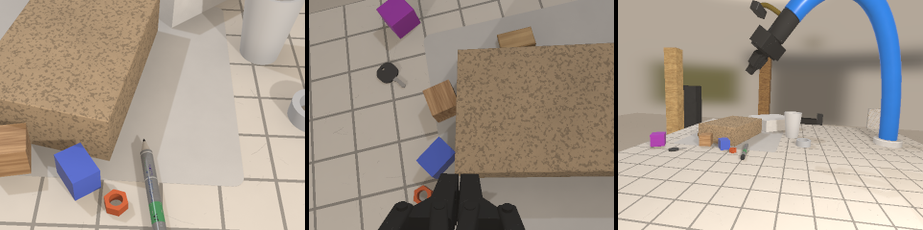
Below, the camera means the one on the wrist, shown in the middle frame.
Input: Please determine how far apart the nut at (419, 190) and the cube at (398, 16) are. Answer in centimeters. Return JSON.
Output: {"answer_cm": 21.6}
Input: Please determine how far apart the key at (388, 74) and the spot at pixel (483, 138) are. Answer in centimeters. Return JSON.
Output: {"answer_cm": 17.0}
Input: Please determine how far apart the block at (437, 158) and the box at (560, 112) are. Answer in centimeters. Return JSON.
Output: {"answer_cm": 14.3}
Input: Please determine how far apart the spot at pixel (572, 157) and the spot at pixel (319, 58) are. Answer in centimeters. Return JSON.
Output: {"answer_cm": 35.4}
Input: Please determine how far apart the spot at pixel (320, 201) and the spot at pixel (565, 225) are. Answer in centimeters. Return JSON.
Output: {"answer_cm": 28.1}
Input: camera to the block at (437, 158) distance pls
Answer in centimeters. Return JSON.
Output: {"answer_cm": 37.8}
